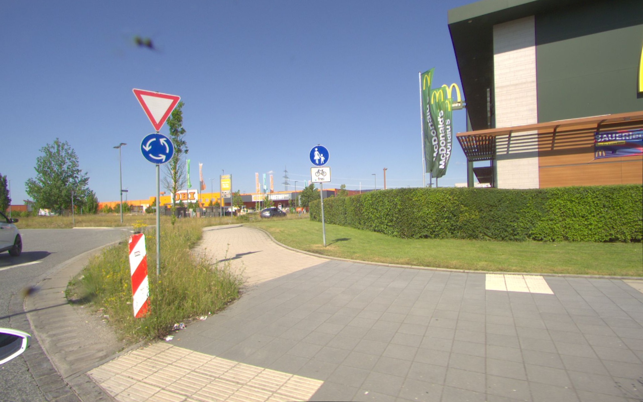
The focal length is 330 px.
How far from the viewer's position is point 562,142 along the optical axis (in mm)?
13721

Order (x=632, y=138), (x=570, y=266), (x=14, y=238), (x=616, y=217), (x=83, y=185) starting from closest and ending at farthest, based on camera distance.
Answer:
(x=570, y=266) → (x=616, y=217) → (x=14, y=238) → (x=632, y=138) → (x=83, y=185)

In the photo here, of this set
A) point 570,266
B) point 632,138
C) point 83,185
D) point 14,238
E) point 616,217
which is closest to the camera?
point 570,266

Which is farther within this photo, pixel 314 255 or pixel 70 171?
pixel 70 171

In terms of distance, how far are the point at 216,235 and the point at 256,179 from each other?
61.2m

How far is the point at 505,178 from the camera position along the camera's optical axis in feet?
48.1

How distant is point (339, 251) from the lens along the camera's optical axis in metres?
8.96

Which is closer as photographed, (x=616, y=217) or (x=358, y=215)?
(x=616, y=217)

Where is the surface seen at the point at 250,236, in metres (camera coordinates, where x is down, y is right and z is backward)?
(1.22, -3.08, -14.14)

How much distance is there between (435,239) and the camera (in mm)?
10724

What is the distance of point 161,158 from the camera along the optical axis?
21.1ft

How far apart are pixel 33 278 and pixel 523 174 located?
16.8 metres

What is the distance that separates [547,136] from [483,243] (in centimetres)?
765

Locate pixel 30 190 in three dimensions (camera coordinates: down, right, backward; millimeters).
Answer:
(-2158, -38826, -43771)

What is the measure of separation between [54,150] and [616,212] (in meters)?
57.7

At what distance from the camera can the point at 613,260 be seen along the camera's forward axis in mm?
6641

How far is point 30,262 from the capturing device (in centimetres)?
852

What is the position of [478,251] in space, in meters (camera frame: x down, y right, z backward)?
(1.08, 4.00, -8.38)

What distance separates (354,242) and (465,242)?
11.3 feet

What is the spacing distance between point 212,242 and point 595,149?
15.6 metres

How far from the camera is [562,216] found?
29.4 ft

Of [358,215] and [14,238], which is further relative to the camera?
[358,215]

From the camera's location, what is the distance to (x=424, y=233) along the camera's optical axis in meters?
10.9
